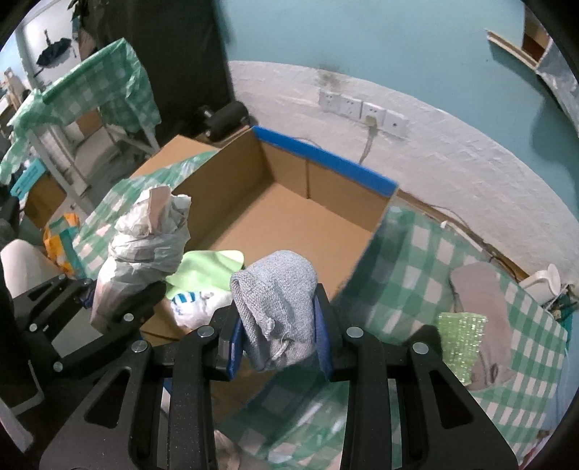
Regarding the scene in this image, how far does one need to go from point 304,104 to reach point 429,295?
813mm

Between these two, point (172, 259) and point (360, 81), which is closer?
point (172, 259)

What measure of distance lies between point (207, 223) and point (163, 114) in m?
0.744

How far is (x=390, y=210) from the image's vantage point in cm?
32.7

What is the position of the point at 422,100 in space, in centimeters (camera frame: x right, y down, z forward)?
(42.6, -40.0, 47.9)

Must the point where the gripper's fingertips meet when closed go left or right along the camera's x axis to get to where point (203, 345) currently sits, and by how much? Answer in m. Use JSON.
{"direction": "left", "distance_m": 0.029}

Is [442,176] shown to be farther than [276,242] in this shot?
Yes

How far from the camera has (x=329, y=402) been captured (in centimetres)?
19.5

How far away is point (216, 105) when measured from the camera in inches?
36.74

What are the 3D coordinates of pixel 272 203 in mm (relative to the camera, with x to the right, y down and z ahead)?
(-13, -50, 364)

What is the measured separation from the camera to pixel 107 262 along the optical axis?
117mm

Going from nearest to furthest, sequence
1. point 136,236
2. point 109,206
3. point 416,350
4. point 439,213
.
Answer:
point 416,350
point 136,236
point 109,206
point 439,213

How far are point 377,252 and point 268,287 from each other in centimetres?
24.0

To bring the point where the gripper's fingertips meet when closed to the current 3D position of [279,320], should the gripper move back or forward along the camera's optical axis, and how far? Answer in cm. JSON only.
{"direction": "back", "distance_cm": 3.4}

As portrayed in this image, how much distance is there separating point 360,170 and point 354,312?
0.563 ft

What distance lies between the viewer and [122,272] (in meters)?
0.118

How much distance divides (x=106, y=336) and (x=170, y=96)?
95.9 cm

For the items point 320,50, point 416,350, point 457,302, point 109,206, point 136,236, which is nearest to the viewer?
point 416,350

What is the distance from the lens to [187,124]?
88.7 centimetres

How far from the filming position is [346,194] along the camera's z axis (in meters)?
0.287

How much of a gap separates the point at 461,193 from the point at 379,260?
62.0cm

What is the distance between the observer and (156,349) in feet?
0.225

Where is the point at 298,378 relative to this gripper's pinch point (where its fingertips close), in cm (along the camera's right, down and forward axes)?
(2.0, 13.1, 9.2)

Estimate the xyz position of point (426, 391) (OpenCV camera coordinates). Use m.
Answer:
(0.044, 0.047, 0.044)

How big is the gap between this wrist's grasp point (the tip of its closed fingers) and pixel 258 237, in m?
0.210

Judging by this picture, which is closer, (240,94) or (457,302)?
(457,302)

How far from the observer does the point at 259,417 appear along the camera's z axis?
198 mm
